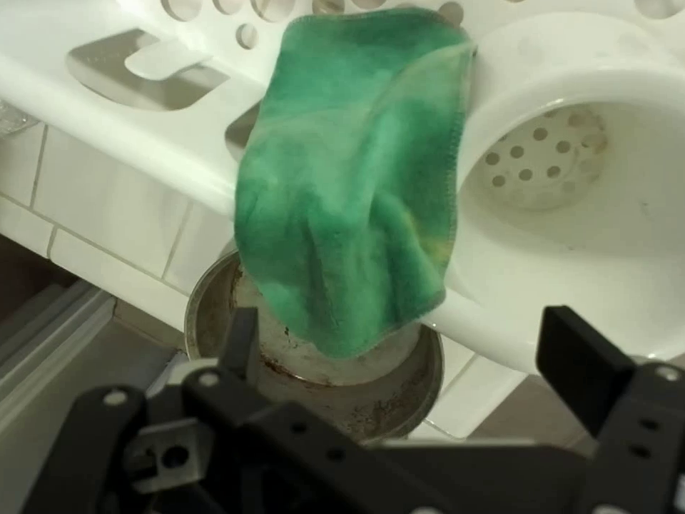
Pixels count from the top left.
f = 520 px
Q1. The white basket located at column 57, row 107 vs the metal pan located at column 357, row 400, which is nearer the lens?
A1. the white basket

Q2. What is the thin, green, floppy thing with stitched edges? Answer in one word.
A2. Rag

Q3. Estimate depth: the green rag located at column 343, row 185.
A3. about 189 mm

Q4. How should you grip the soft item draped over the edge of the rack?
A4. Pinch a fold and lift gently

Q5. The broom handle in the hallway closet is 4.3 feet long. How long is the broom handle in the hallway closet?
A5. 4.3 feet

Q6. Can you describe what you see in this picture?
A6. A green cloth hangs over the edge of a white plastic rack with a round holder, above a stained round metal pan and white tiles, with your black gripper in the foreground.

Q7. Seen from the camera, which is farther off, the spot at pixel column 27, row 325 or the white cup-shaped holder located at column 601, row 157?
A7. the spot at pixel column 27, row 325

